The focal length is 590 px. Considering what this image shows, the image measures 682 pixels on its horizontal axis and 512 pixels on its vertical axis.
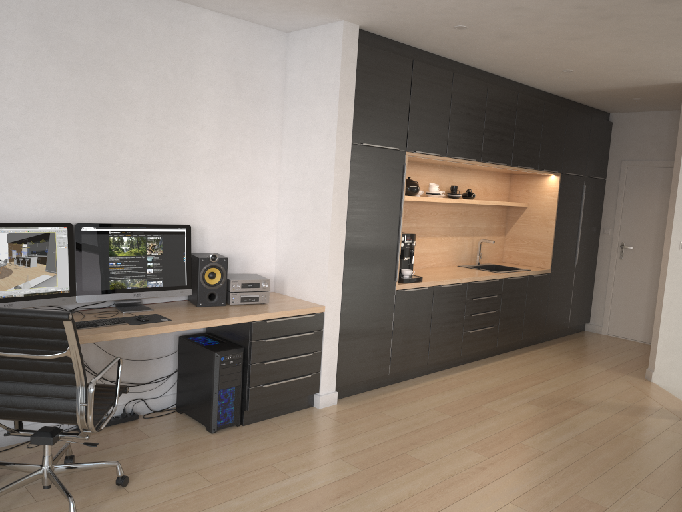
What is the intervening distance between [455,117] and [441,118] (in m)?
0.20

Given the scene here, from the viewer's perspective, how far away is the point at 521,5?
134 inches

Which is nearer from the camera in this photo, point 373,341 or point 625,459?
point 625,459

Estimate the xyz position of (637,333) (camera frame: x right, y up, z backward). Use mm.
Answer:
(3527, -924, -7037)

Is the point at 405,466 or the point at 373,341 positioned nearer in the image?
the point at 405,466

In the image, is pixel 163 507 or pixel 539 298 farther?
pixel 539 298

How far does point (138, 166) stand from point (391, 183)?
183 cm

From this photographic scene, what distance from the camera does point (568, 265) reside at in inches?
268

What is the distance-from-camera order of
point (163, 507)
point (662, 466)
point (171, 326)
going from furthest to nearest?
point (662, 466)
point (171, 326)
point (163, 507)

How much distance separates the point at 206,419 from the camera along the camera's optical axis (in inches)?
147

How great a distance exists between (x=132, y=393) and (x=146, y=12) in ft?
7.94

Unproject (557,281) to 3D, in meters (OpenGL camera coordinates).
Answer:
(2.44, -0.28, -6.66)

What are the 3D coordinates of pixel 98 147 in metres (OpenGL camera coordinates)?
(-1.45, 0.65, -3.53)

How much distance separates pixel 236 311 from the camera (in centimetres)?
382

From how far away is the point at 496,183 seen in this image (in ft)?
21.7

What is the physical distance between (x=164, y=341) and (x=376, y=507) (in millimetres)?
1846

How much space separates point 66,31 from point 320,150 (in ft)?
5.62

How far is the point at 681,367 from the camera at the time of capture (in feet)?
17.8

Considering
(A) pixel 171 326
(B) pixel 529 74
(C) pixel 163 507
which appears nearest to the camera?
(C) pixel 163 507

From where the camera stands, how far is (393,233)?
459 centimetres

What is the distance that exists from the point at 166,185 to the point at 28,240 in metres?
0.93

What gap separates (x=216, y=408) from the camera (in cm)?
369

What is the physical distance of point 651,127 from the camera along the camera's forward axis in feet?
22.5
